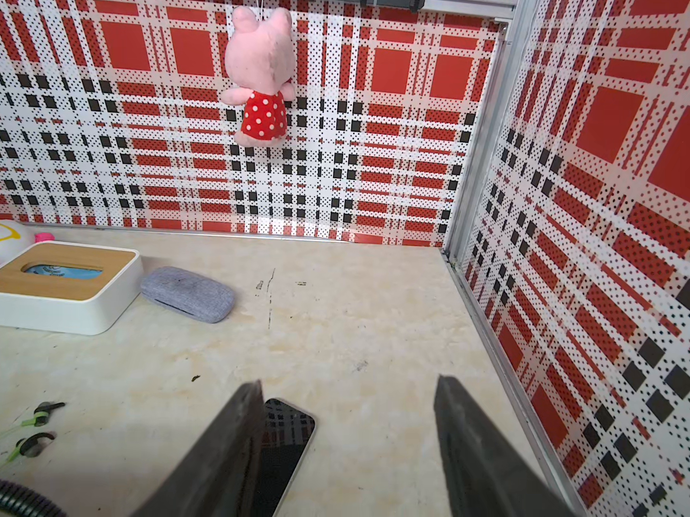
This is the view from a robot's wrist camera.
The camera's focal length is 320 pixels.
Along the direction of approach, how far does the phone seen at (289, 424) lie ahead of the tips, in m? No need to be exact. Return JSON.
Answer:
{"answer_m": 0.18}
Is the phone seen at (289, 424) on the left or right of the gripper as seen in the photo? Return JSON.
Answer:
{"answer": "left"}
